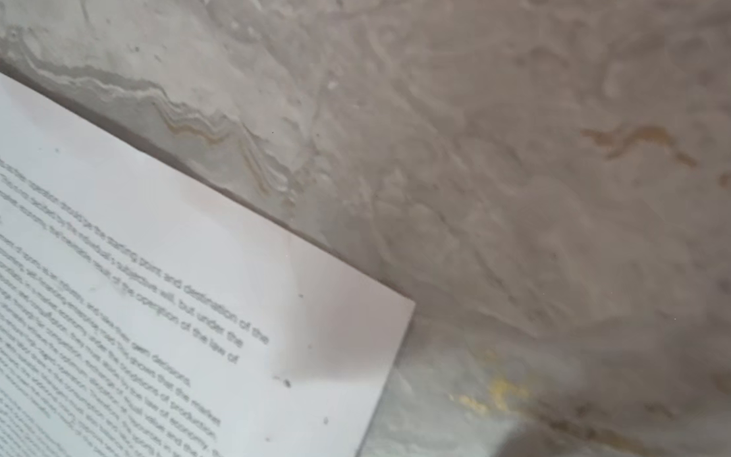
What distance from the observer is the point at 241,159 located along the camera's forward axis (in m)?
0.108

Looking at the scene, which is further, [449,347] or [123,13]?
[123,13]

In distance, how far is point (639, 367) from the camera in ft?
0.250

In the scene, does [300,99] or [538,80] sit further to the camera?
[300,99]

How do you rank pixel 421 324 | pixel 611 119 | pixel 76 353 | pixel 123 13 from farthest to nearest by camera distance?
1. pixel 76 353
2. pixel 123 13
3. pixel 421 324
4. pixel 611 119

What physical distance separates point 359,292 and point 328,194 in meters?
0.022

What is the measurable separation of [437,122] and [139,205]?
0.091 m

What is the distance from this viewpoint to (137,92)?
12.0 cm

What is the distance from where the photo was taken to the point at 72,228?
0.476 ft

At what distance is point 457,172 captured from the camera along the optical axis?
8.5 centimetres

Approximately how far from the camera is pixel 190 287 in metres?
0.125

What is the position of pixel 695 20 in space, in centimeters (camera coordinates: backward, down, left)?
(-6.6, -2.8, -4.7)

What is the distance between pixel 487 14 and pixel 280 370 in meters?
0.090

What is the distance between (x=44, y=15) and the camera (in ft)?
0.431

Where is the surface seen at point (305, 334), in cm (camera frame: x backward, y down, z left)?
(-10.9, 2.5, 1.5)

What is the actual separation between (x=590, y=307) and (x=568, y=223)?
1.5 centimetres

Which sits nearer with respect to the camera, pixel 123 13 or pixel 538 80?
pixel 538 80

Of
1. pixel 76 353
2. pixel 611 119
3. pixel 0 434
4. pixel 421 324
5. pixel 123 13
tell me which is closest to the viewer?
pixel 611 119

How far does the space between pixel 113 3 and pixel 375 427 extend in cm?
12.2

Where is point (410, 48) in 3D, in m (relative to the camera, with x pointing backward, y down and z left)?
(-0.085, -0.031, -0.008)

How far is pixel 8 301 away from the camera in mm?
174

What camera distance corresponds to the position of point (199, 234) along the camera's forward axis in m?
0.119

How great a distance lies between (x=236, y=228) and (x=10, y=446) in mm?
186
